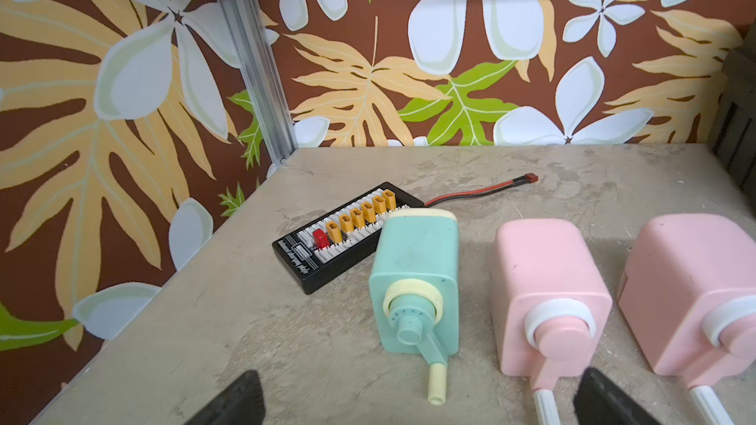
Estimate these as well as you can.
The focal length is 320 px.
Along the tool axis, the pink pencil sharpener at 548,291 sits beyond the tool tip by 7 centimeters.
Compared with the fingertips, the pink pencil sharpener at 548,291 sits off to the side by 6 centimeters right.
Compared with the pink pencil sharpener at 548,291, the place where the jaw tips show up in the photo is lower.
